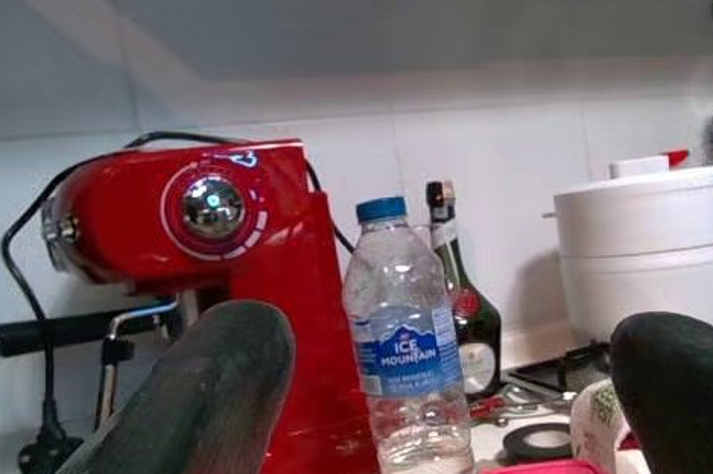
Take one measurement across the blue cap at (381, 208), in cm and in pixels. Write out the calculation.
Actual size ≈ 3.0 cm
Edge pixels: (355, 212), (405, 205)
Apparent size = sqrt((405 - 355)^2 + (212 - 205)^2) = 50 px
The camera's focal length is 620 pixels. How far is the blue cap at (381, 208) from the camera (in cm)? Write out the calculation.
Depth = focal length * actual size / apparent size = 620 * 3.0 / 50 = 37.2 cm
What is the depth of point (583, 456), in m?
0.336
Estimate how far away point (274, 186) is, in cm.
47.2
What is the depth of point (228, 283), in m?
0.471
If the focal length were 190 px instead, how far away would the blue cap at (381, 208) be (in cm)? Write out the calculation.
Depth = focal length * actual size / apparent size = 190 * 3.0 / 50 = 11.4 cm
